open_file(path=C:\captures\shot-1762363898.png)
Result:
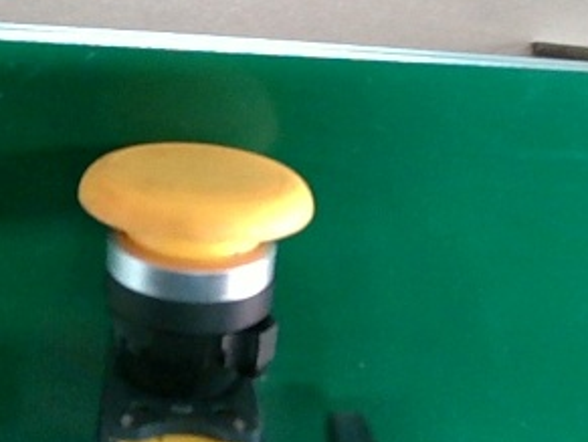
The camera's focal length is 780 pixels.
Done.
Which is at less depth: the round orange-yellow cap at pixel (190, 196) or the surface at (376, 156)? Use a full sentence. Comparing how far the round orange-yellow cap at pixel (190, 196) and the surface at (376, 156) are from the camera, the nearer is the round orange-yellow cap at pixel (190, 196).
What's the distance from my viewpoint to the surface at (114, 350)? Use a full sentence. The surface at (114, 350) sits 139 mm from the camera.
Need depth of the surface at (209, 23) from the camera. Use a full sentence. The surface at (209, 23) is at a depth of 210 mm.
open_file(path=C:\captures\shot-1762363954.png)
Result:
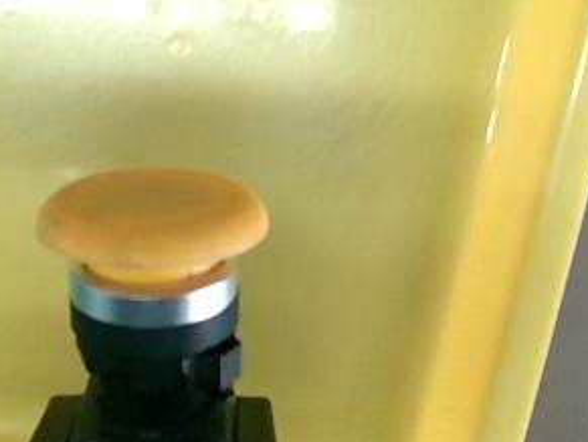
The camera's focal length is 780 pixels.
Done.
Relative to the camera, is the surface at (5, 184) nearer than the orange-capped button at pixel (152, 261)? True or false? False
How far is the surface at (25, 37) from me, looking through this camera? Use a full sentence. In camera coordinates, the surface at (25, 37) has a depth of 242 mm.
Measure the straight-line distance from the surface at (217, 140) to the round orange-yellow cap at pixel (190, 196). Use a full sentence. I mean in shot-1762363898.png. The segment joining the surface at (217, 140) and the round orange-yellow cap at pixel (190, 196) has a length of 23 mm.
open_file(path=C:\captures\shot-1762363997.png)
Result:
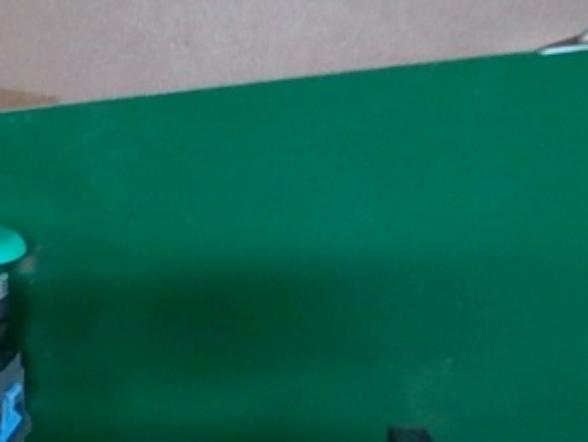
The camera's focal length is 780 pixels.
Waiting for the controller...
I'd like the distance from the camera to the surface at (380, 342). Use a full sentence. From the viewpoint of this photo, the surface at (380, 342) is 240 mm away.
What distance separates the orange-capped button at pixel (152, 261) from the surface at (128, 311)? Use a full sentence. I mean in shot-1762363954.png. The distance from the orange-capped button at pixel (152, 261) to the surface at (128, 311) is 10 mm.
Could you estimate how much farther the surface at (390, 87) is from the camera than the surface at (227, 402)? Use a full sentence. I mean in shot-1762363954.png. The depth of the surface at (390, 87) exceeds that of the surface at (227, 402) by 119 mm.
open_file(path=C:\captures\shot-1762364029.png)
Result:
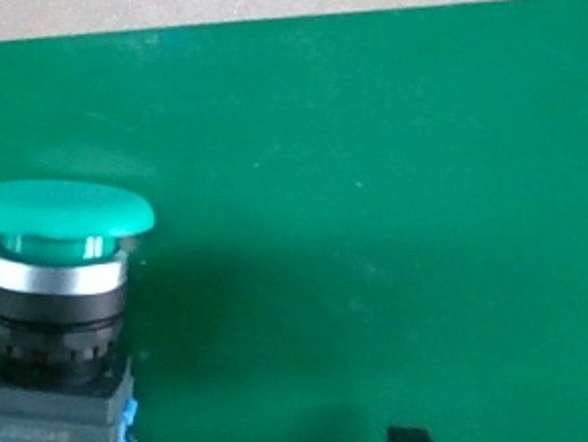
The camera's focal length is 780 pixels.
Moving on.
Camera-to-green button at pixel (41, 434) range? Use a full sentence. The green button at pixel (41, 434) sits 144 mm from the camera.
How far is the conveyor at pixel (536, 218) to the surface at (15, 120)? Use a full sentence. The Euclidean distance from the conveyor at pixel (536, 218) to the surface at (15, 120) measures 120 mm.
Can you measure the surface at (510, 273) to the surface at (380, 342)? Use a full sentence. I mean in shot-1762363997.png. The real-world distance between the surface at (510, 273) and the surface at (380, 342) is approximately 43 mm.
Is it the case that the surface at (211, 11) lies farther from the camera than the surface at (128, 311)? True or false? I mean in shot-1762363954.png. True
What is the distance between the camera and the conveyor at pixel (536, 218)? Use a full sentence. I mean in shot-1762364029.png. The conveyor at pixel (536, 218) sits 185 mm from the camera.
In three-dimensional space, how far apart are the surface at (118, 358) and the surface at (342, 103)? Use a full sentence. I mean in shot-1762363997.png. The direct distance between the surface at (118, 358) and the surface at (342, 103) works out to 102 mm.
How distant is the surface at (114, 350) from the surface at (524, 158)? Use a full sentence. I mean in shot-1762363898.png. The vector from the surface at (524, 158) to the surface at (114, 350) has a length of 88 mm.
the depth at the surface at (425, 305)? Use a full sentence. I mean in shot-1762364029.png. Along the camera's viewing axis, the surface at (425, 305) is 184 mm out.
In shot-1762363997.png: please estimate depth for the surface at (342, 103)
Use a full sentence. The estimated depth of the surface at (342, 103) from the camera is 233 mm.
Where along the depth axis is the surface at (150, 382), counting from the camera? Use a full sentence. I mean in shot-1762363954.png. The depth at the surface at (150, 382) is 133 mm.
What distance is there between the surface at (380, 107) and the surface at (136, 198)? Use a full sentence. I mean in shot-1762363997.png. The 3D distance between the surface at (380, 107) and the surface at (136, 198) comes to 78 mm.
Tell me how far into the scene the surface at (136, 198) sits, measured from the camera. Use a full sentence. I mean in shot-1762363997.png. The surface at (136, 198) lies at roughly 232 mm from the camera.
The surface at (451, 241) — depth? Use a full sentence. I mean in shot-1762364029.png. From the look of it, the surface at (451, 241) is 183 mm from the camera.
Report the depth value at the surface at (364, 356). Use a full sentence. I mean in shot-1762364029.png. Seen from the camera, the surface at (364, 356) lies at a depth of 183 mm.
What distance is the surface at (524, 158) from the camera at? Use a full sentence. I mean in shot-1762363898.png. From where the picture was taken, the surface at (524, 158) is about 160 mm away.
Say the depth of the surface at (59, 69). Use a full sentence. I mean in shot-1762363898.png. The depth at the surface at (59, 69) is 138 mm.
